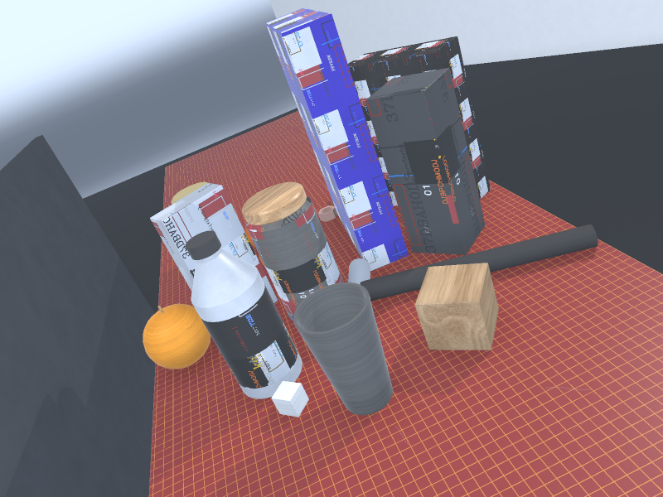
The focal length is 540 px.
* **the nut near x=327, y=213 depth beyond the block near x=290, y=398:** 34 centimetres.
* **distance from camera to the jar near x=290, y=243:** 57 centimetres.
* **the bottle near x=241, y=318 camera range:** 50 centimetres.
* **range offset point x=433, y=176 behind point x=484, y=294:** 11 centimetres.
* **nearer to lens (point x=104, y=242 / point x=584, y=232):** Point x=584, y=232.
